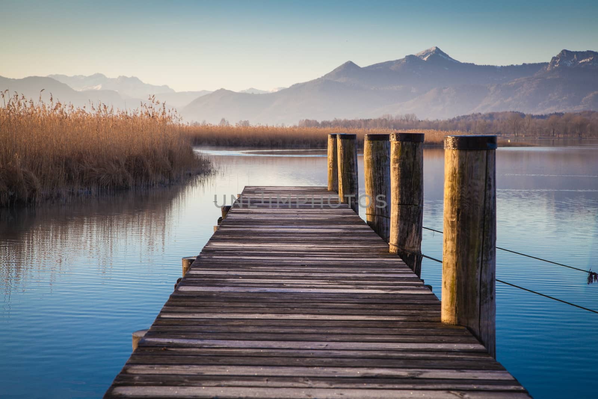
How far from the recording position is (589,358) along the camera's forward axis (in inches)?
159

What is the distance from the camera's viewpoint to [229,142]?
1195 inches

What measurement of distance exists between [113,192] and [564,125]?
6891cm

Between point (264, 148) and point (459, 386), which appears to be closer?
point (459, 386)

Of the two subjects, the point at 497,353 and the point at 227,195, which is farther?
the point at 227,195

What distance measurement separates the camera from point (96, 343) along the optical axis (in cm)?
405

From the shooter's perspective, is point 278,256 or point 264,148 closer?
point 278,256

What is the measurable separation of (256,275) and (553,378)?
219 centimetres

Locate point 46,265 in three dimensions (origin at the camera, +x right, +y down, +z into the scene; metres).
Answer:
(-2.91, 0.76, 6.22)

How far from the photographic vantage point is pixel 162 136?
43.7 ft

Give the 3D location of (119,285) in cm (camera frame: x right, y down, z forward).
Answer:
(-184, 88, 552)

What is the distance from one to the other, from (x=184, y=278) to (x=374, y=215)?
2.61 m

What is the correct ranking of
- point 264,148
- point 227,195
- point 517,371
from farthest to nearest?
point 264,148 > point 227,195 > point 517,371

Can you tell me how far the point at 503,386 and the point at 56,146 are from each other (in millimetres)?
10120

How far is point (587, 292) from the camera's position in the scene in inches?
227

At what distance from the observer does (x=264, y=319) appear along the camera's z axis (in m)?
2.78

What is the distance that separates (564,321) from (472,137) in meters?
3.14

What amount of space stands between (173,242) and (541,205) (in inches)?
318

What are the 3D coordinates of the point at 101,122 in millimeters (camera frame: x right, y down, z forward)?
(-4578, -1773, 12484)

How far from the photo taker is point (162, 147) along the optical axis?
1322 centimetres

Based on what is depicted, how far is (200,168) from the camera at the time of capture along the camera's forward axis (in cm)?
1608

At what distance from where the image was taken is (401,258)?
4.31 m

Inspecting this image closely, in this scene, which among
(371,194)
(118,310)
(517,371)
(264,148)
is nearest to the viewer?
(517,371)
